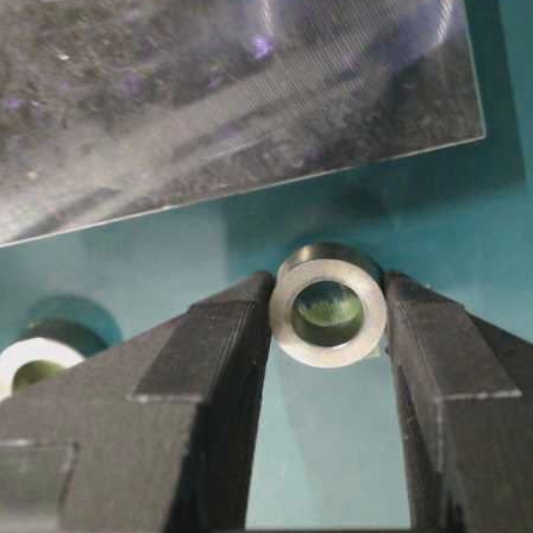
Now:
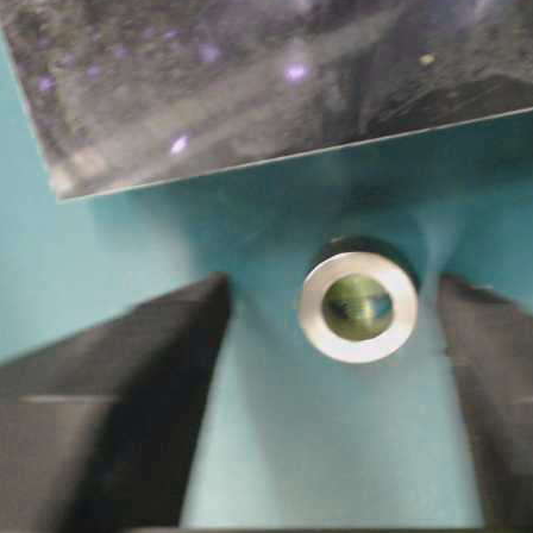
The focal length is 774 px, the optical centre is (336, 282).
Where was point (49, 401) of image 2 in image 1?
on the gripper
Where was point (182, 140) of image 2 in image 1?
out of view
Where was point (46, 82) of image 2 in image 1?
out of view
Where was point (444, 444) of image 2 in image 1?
hidden
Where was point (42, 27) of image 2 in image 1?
out of view
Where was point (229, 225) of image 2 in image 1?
out of view
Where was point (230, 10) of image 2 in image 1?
out of view
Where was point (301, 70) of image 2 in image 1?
out of view
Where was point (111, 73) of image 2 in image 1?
out of view
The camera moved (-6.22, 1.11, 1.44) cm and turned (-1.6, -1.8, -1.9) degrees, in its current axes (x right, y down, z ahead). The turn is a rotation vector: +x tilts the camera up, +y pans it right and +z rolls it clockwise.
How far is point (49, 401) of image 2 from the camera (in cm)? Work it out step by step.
Match in image 1: it moves with the camera, so can't triangulate
Depth ≈ 9.2 cm
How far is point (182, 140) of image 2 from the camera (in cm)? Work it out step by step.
Match in image 1: out of view, so can't triangulate
Depth ≈ 13.0 cm
